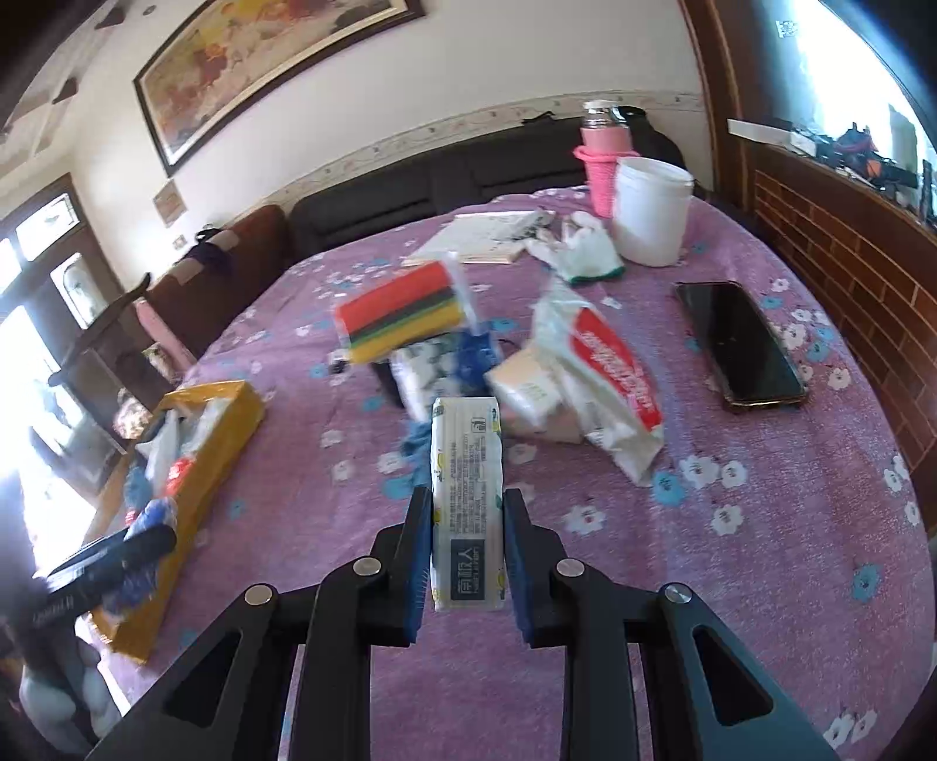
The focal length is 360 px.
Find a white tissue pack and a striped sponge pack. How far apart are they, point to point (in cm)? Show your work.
White tissue pack: pixel (467, 504), depth ≈ 10.6 cm
Striped sponge pack: pixel (404, 319), depth ≈ 22.4 cm
Difference in the image plane ≈ 9.3 cm
Depth difference = 22.4 - 10.6 = 11.8 cm
Total distance = √(difference in the image plane² + depth difference²) = √(9.3² + 11.8²) = 15.0 cm
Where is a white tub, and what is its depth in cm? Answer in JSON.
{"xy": [653, 211], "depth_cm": 28.3}
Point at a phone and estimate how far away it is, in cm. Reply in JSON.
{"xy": [741, 346], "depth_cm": 21.7}
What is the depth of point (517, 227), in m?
0.439
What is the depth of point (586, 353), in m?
0.165
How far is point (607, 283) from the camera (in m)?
0.318
